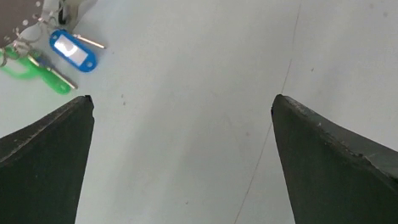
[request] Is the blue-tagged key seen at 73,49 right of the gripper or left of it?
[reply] left
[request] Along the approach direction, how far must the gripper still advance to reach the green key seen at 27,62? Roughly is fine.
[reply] about 0.13 meters
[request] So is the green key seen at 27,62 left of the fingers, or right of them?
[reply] left
